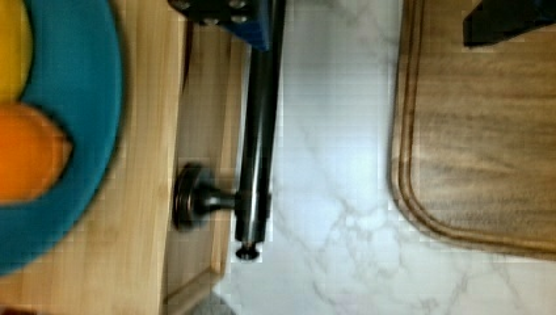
Question: I'm checking: point (455, 179) further than 20 centimetres from the camera?
Answer: yep

Question: How far does the camera sit from point (270, 116)? A rough figure will do. Reply in plain English.
Answer: The distance between the lens and point (270, 116) is 27 centimetres.

Question: Work out how far point (306, 211) is from point (29, 167). A rough figure will do. Reply in plain English.
Answer: As the crow flies, point (306, 211) to point (29, 167) is 21 centimetres.

Question: Determine whether point (29, 167) or point (28, 265) is closer to the camera. Reply in plain English.
Answer: Between point (29, 167) and point (28, 265), the one that comes first in depth is point (29, 167).

